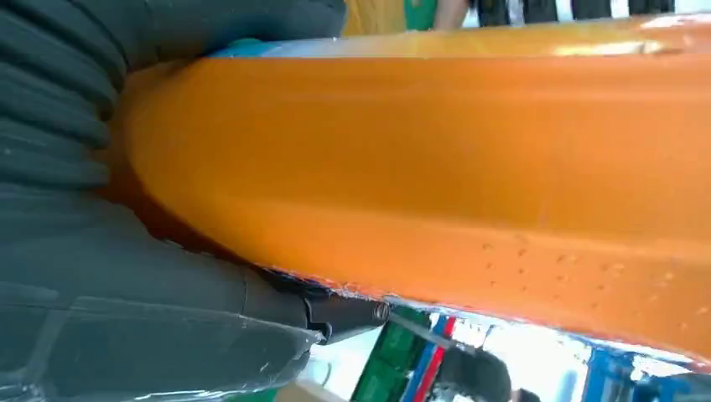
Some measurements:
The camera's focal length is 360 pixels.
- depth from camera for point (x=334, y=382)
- That's 80.4 cm.
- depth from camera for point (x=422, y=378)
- That's 160.1 cm.
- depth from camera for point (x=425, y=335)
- That's 162.2 cm.
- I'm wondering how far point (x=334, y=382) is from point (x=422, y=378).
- Just about 94.5 cm.
